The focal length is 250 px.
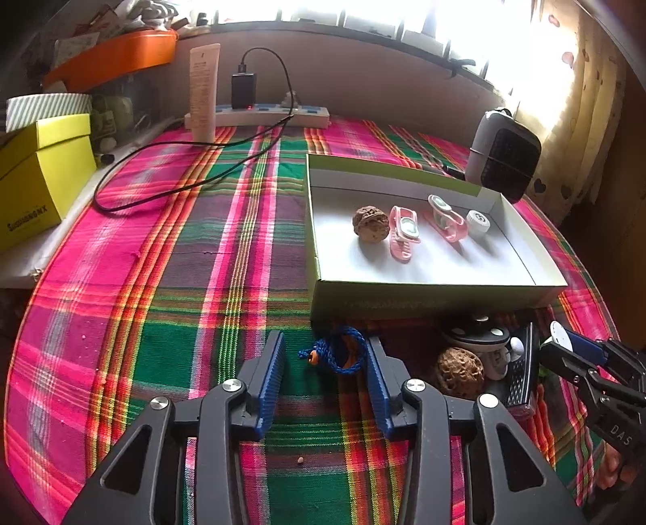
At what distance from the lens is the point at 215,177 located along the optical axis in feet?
0.71

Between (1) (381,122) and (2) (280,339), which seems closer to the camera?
(2) (280,339)

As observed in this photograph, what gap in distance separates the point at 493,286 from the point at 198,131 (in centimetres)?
36.4

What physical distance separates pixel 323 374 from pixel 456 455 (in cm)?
9.0

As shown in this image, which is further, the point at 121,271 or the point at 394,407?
the point at 121,271

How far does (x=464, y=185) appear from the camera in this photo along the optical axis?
9.19 inches

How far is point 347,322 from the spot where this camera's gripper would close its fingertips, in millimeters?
18

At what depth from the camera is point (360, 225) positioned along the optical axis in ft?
0.56

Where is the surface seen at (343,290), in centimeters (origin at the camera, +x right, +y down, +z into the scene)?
(1.0, 0.8, 11.7)

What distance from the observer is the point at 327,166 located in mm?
214

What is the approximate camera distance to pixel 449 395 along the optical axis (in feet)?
0.34

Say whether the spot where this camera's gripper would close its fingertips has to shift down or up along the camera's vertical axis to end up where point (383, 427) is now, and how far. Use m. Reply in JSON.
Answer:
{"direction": "down", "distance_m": 0.017}

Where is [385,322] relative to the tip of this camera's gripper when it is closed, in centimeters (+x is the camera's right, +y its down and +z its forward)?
(3.8, -0.6, 1.3)

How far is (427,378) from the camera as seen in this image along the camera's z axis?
124 millimetres

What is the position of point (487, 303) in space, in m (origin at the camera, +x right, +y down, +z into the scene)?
(0.113, 0.020, 0.143)

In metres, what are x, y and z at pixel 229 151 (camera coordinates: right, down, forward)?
(-0.117, -0.154, 0.271)

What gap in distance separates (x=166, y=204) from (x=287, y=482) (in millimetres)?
229

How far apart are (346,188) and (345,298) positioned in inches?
5.75

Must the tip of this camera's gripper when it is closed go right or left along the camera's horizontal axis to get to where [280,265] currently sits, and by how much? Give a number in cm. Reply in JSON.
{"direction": "left", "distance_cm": 2.7}

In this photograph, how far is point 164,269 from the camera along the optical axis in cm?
14.5

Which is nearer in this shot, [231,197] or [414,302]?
[414,302]

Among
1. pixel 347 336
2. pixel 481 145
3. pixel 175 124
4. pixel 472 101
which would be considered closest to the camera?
pixel 347 336

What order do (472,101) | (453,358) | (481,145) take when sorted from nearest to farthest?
1. (453,358)
2. (481,145)
3. (472,101)

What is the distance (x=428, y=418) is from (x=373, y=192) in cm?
21.7

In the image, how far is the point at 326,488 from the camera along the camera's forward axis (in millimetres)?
82

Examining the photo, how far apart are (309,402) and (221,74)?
1.983 ft

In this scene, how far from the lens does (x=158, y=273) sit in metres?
0.14
